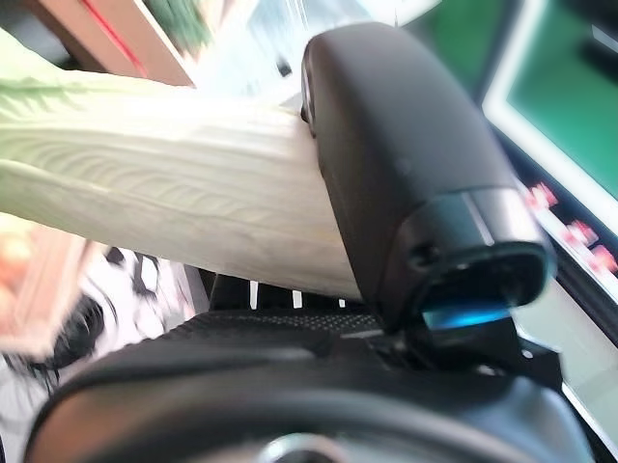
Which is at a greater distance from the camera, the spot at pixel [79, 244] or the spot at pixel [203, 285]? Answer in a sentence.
The spot at pixel [203, 285] is deeper.

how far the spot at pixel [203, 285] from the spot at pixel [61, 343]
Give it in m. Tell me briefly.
0.909 metres or so.

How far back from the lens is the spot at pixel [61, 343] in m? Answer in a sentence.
The camera is 0.807 metres from the spot at pixel [61, 343].

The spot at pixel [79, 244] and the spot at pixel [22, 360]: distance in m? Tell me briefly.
Somewhere around 0.536 metres.

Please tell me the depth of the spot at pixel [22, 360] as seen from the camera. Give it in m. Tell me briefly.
0.712 metres.

